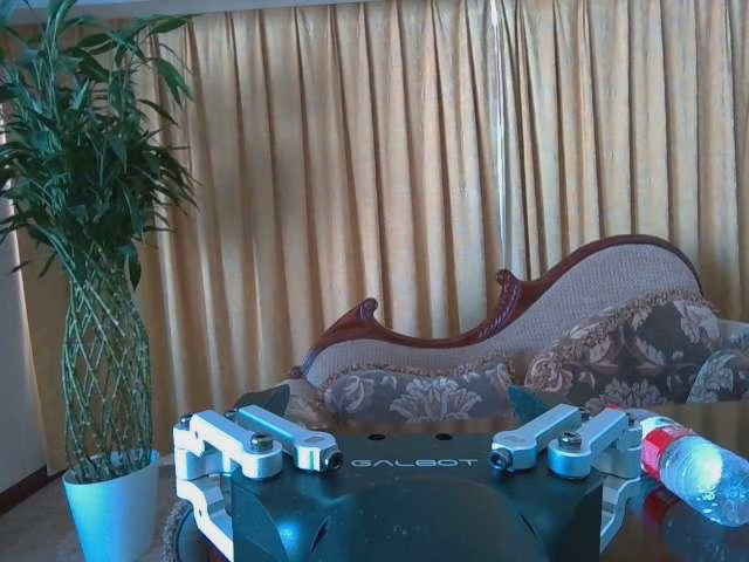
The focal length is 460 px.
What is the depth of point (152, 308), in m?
2.42
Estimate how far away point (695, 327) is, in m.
1.58
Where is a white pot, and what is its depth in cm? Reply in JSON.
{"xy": [112, 512], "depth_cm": 166.4}
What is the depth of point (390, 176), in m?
2.38
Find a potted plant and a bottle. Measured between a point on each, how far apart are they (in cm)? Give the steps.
Potted plant: pixel (89, 180), depth ≈ 161.6 cm
Bottle: pixel (700, 471), depth ≈ 41.7 cm
Gap in the image plane ≈ 141.7 cm
Depth gap = 161.6 - 41.7 = 119.9 cm
Total distance = √(gap in the image plane² + depth gap²) = √(141.7² + 119.9²) = 185.6 cm
